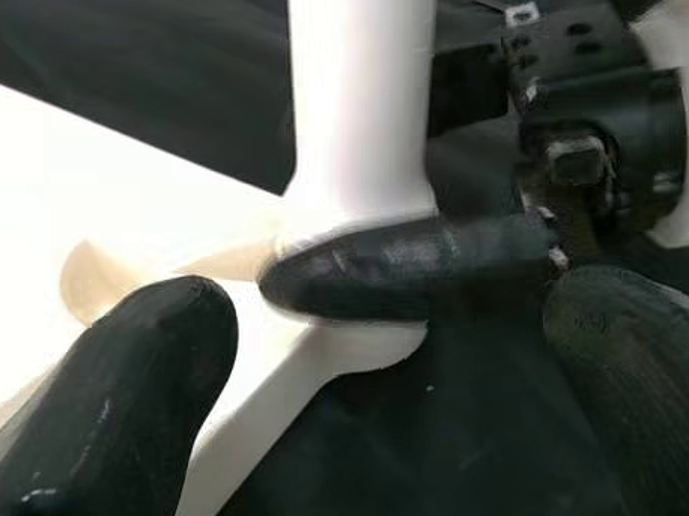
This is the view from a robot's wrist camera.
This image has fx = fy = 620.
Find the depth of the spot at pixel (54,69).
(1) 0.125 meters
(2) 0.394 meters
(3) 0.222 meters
(2)
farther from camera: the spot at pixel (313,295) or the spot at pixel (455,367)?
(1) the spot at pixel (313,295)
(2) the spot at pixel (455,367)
(2)
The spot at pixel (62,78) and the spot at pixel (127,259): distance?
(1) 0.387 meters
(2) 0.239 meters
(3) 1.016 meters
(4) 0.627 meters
(2)
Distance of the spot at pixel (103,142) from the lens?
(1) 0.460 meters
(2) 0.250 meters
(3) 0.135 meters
(2)
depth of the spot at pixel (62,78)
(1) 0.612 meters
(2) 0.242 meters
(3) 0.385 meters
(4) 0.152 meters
(3)
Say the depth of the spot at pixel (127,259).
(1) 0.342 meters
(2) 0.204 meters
(2)
